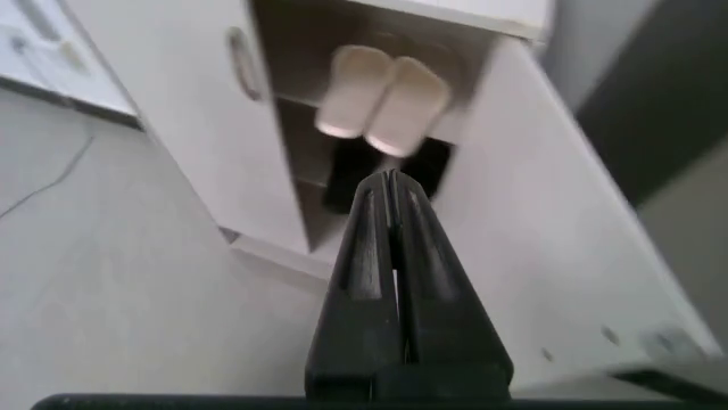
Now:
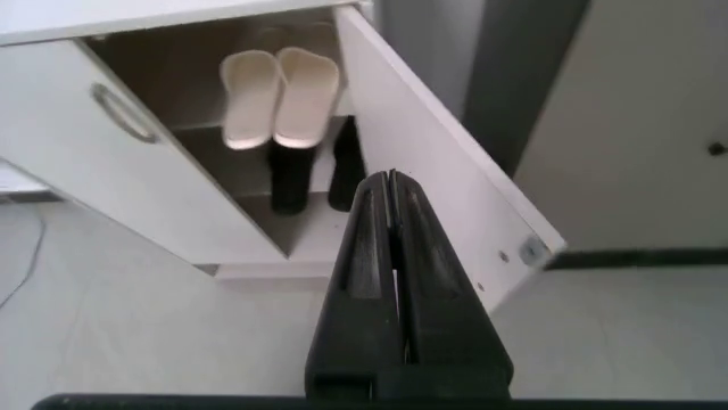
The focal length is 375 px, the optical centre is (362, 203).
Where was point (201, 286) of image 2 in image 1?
[215, 250]
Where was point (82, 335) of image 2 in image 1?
[88, 254]
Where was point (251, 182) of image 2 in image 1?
[314, 170]
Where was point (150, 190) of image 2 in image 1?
[224, 143]
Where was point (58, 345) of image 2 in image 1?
[63, 255]
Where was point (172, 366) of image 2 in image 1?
[161, 315]
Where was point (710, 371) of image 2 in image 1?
out of view
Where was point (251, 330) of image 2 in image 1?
[248, 309]
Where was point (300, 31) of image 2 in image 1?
[416, 47]
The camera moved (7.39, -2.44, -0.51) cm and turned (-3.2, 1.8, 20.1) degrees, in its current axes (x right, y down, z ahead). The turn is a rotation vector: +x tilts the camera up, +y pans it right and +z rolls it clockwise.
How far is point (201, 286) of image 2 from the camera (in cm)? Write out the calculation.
Same point in image 1: (215, 250)
Lens distortion: small
Corrected for the turn = (215, 250) rotated by (3.2, -1.8, -20.1) degrees = (225, 279)
Parallax in x = 225 − 201 = 24 px
Pixels from centre = 225 − 362 = -137 px
Depth = (focal length × move right − pixels from centre × move ahead) / parallax = (375 × 7.39 − (-137) × (-0.51)) / 24 = (2771.25 − 69.87) / 24 = 2701.38 / 24 = 112.6 cm
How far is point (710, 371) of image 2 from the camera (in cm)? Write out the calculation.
Same point in image 1: out of view, so can't triangulate
Depth by eye ≈ 88.5 cm
